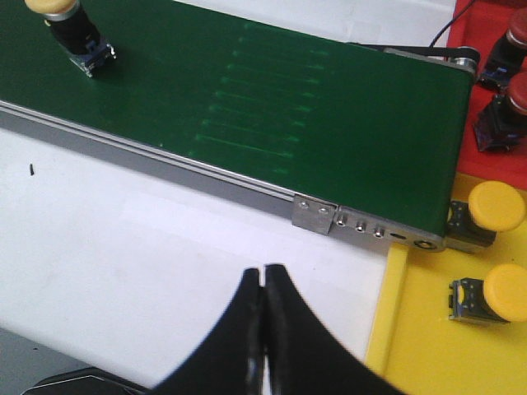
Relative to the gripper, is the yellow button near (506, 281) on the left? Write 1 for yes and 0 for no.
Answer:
0
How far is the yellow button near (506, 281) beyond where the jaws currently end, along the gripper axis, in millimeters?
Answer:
132
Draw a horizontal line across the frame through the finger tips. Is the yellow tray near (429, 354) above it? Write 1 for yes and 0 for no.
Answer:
0
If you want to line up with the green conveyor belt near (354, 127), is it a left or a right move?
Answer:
right
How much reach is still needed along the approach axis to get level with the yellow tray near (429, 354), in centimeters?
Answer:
15.8
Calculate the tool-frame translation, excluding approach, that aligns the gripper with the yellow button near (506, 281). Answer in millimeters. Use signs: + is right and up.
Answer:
(156, -80)
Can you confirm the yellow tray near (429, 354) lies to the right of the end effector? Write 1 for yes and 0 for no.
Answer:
1
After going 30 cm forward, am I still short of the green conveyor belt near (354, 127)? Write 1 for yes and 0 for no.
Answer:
0
